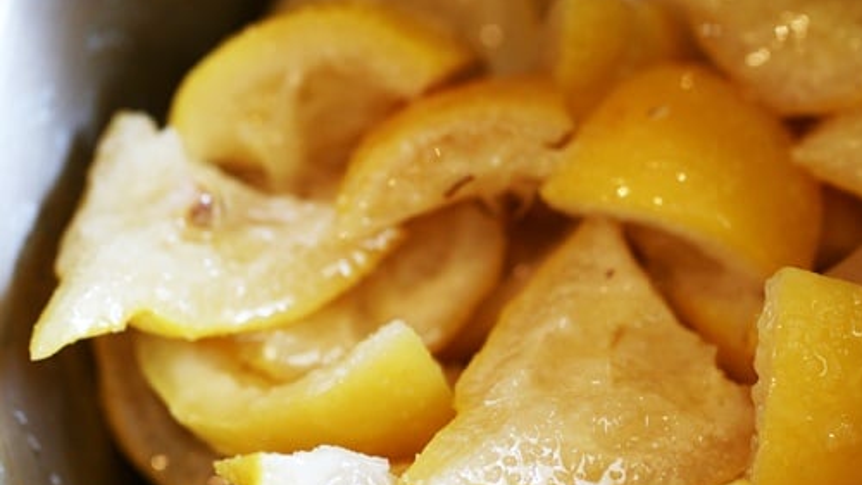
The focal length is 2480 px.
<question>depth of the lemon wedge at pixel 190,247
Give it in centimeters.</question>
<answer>About 35.9 cm</answer>
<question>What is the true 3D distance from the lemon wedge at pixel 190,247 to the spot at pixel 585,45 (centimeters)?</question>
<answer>About 6.4 cm</answer>
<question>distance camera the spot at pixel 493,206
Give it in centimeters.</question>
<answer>About 36.8 cm</answer>
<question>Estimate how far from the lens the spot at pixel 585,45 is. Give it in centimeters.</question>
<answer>About 36.2 cm</answer>
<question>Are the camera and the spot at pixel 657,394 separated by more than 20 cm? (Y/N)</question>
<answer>Y</answer>
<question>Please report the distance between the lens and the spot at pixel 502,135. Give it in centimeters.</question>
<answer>About 35.6 cm</answer>
